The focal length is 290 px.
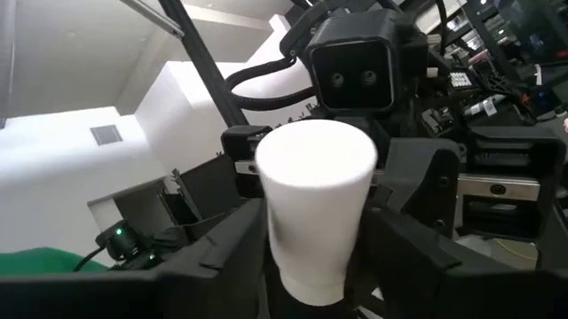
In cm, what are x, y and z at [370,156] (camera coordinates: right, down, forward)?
(2.3, -0.1, 8.3)

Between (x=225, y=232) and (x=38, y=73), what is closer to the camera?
(x=225, y=232)

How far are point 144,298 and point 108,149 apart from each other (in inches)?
153.44

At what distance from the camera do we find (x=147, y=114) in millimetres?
3603

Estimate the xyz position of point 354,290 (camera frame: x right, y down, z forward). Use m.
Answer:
(0.025, 0.049, 0.108)

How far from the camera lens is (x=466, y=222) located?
0.145 meters

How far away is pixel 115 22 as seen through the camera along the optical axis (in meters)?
2.442

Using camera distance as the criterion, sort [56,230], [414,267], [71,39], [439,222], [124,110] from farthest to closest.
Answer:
1. [124,110]
2. [56,230]
3. [71,39]
4. [439,222]
5. [414,267]

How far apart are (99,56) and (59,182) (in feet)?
4.493

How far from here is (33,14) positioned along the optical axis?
2.072m

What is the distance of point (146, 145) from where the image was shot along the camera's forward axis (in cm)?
361.3

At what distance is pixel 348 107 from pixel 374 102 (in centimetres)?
1.6

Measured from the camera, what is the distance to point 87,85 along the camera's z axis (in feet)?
9.728

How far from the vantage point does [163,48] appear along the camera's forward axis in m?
2.850

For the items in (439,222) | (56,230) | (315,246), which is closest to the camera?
(315,246)

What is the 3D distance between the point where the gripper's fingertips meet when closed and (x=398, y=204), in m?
0.033

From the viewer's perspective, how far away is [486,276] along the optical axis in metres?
0.049

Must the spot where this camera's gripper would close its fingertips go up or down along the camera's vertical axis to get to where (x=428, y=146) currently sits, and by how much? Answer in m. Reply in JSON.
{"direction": "up", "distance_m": 0.024}

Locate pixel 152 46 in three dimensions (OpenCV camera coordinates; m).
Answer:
(-1.375, -1.141, 2.859)

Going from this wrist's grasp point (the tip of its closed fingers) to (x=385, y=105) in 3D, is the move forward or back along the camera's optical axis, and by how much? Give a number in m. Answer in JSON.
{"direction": "forward", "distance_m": 0.052}

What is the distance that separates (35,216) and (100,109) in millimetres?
1374

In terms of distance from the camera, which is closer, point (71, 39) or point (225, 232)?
point (225, 232)

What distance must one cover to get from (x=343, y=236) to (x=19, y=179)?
3.744m

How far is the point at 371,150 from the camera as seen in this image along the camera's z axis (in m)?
0.084

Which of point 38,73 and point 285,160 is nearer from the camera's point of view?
point 285,160

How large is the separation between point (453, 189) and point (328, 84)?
0.284 ft

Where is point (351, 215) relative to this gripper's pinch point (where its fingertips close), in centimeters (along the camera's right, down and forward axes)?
(0.8, -0.2, -2.3)
